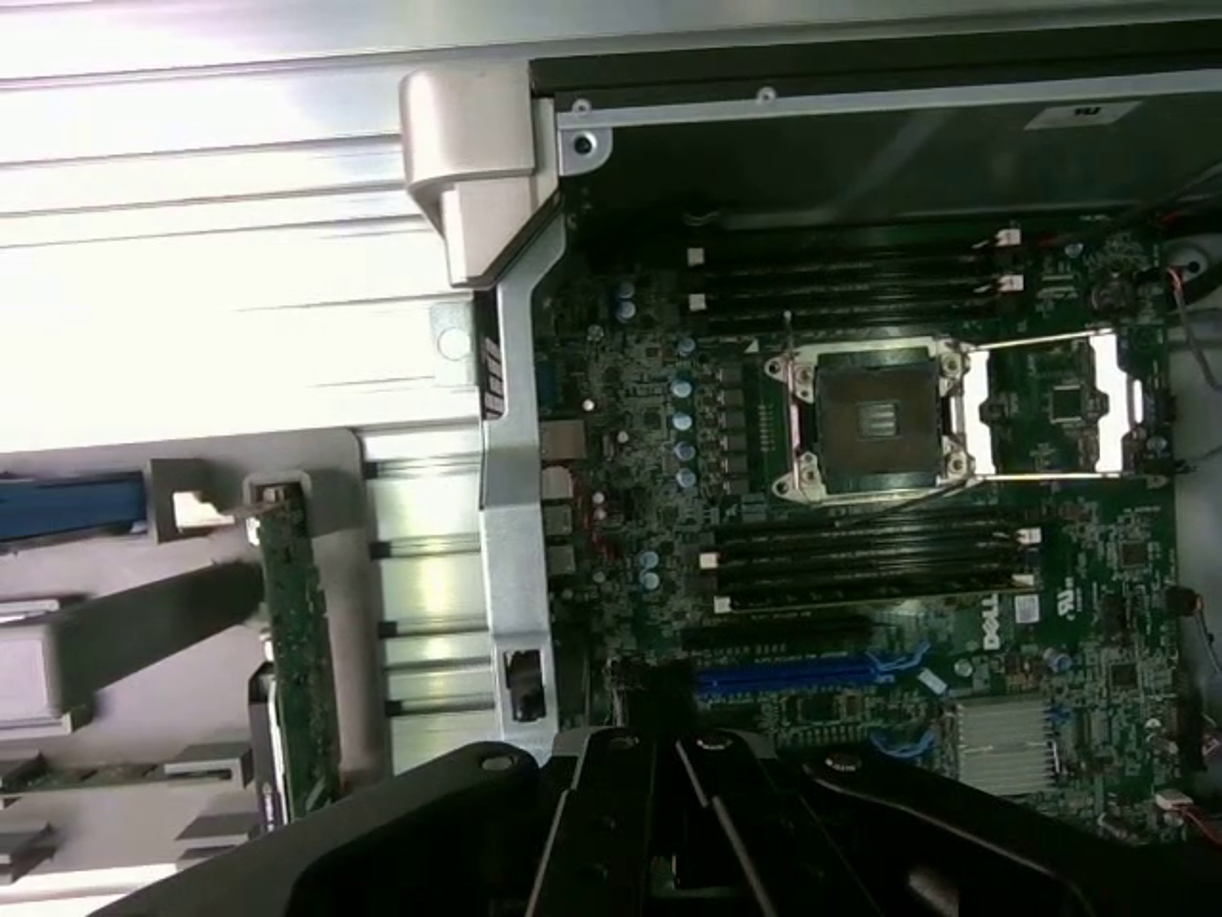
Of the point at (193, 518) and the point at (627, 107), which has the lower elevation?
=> The point at (193, 518) is lower.
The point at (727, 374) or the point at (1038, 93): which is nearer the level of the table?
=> The point at (727, 374) is lower.
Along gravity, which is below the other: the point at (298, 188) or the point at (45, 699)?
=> The point at (298, 188) is lower.
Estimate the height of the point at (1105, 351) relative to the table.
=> Its height is 55 millimetres.
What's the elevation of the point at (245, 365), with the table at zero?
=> Its height is 0 millimetres.
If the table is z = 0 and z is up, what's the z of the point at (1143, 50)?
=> It's 152 millimetres up.
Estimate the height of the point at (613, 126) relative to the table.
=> Its height is 161 millimetres.
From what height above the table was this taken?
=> The camera is at 364 millimetres.
